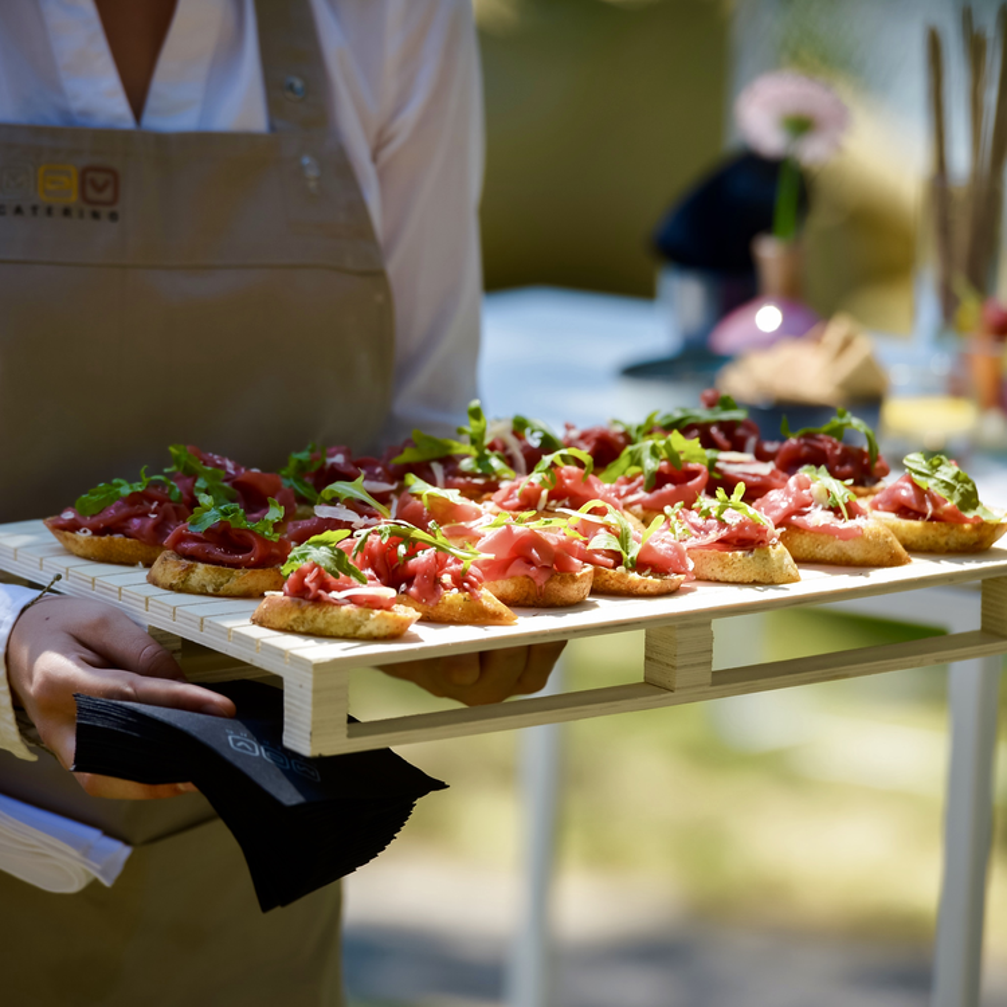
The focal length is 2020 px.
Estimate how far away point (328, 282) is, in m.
1.341
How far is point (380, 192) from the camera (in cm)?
143.0
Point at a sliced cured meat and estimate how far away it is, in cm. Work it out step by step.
Location: (130, 517)
Edge pixels: (50, 525), (191, 510)
Size in the image = √((191 - 50)² + (525 - 510)²) = 142 px
Physical size ≈ 7.8 cm
Depth = focal length × physical size / size in the image = 2020 × 7.8 / 142 = 111.0 cm
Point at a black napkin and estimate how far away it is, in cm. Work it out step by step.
Location: (259, 784)
Edge pixels: (77, 714), (394, 835)
Size in the image = √((394 - 77)² + (835 - 714)²) = 339 px
Physical size ≈ 16.0 cm
Depth = focal length × physical size / size in the image = 2020 × 16.0 / 339 = 95.3 cm
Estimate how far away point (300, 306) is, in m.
1.334
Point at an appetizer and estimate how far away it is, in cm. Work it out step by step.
Location: (333, 596)
Edge pixels: (270, 592), (419, 616)
Size in the image = √((419 - 270)² + (616 - 592)²) = 151 px
Physical size ≈ 7.3 cm
Depth = focal length × physical size / size in the image = 2020 × 7.3 / 151 = 97.7 cm
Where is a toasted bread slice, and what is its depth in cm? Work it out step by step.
Location: (333, 618)
Edge pixels: (253, 612), (414, 622)
Size in the image = √((414 - 253)² + (622 - 612)²) = 161 px
Physical size ≈ 7.7 cm
Depth = focal length × physical size / size in the image = 2020 × 7.7 / 161 = 96.6 cm
